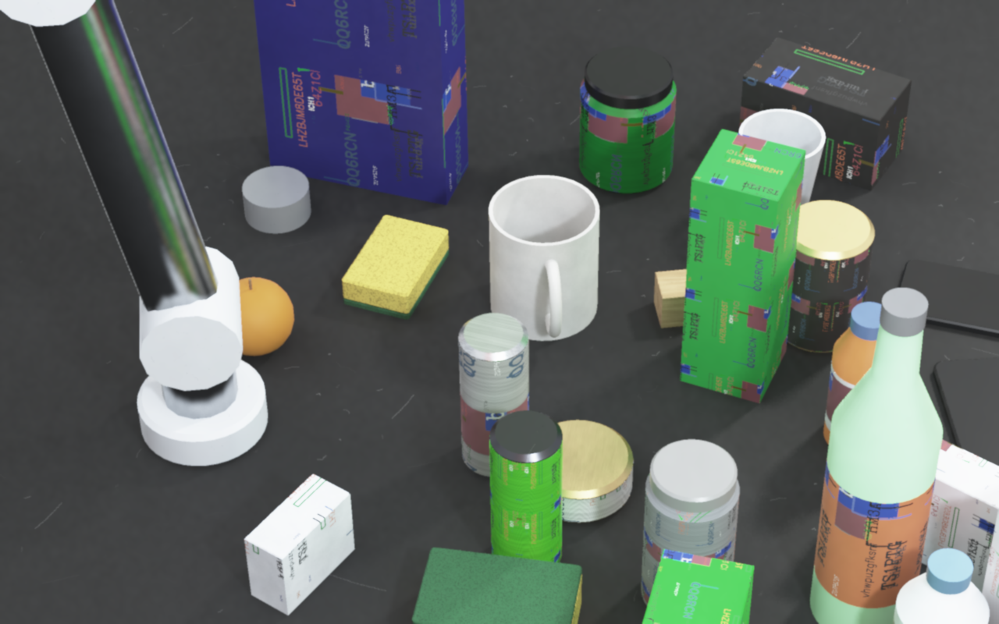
Query: Please verify whether the lens is less than 300cm from the box at [837, 104]. Return a boolean.
Result: true
Query: Which one is less deep in the scene, the bottle at [878, 476] or the spot at [695, 165]?
Result: the bottle at [878, 476]
Query: Please report the distance between the lens and the can at [594, 471]. In cm, please.
Result: ~175cm
Query: Quick one: depth of the spot at [647, 140], in cm?
Result: ~201cm
Query: From this vantage point, how far off is the spot at [82, 473], in cm?
Result: ~180cm
Query: What's the depth of the spot at [364, 118] in this frame, in cm?
Result: ~201cm
